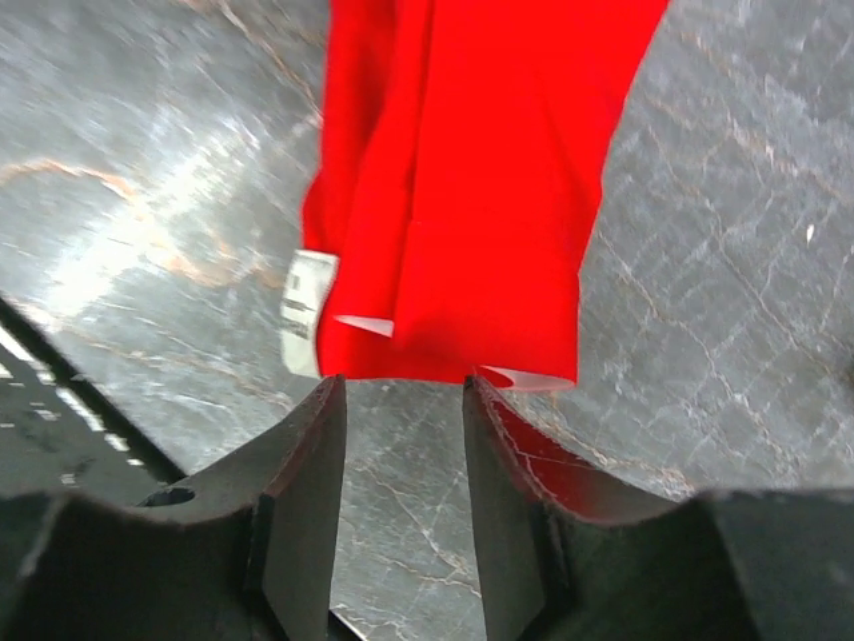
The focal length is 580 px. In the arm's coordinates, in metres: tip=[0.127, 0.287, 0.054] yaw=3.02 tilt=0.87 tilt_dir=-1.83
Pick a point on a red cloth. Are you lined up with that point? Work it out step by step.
Red cloth: at (478, 86)
Spot straight below the gripper: (400, 383)
Error right in the image: about 0.019 m
Error up in the image: about 0.078 m
Image right, in the arm's axes = (cos(yaw), sin(yaw)) = (cos(3.02), sin(3.02)) = (-0.993, 0.121)
Image up, in the arm's axes = (-sin(yaw), cos(yaw)) = (-0.121, -0.993)
Move = error right * image right + error up * image up = 0.019 * (-0.993, 0.121) + 0.078 * (-0.121, -0.993) = (-0.028, -0.075) m
Goal = tip + move = (0.127, 0.287) + (-0.028, -0.075) = (0.099, 0.212) m
Length of the move = sqrt((-0.028)^2 + (-0.075)^2) = 0.080 m
Lined up (within 0.02 m)? 0.080 >= 0.02, so no
